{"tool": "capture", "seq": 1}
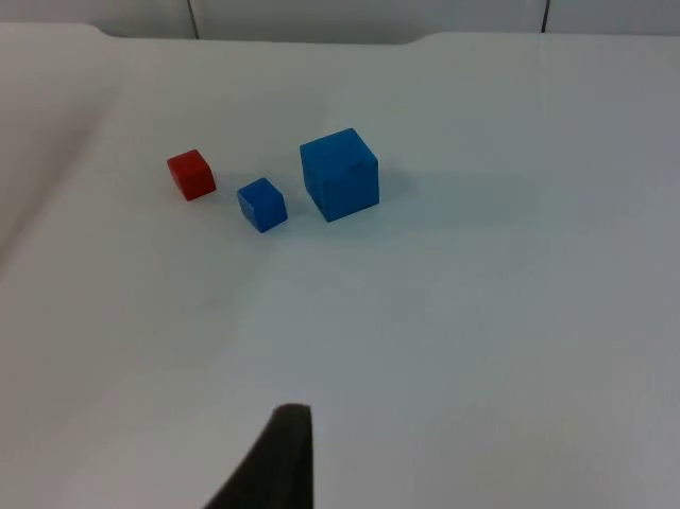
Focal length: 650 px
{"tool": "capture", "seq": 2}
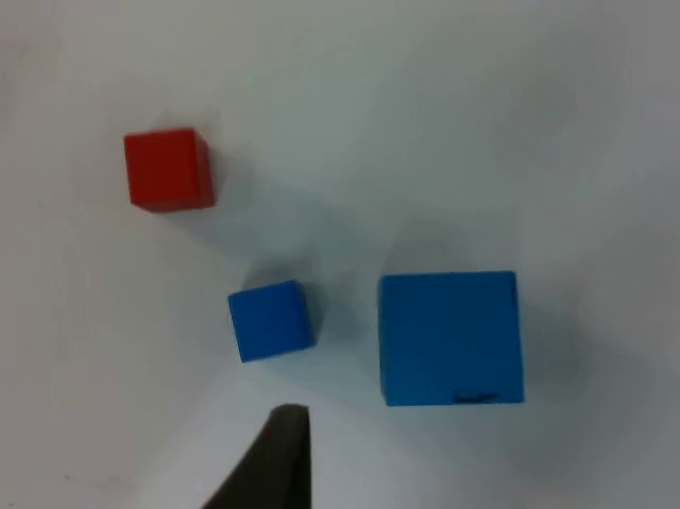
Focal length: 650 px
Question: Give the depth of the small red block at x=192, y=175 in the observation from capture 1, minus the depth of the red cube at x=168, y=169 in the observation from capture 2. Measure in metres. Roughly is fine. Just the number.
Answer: 0.29

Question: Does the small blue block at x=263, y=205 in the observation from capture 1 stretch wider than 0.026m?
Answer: yes

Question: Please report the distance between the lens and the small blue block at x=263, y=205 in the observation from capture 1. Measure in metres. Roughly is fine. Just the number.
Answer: 0.53

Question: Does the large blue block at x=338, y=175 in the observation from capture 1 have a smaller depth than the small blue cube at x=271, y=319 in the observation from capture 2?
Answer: no

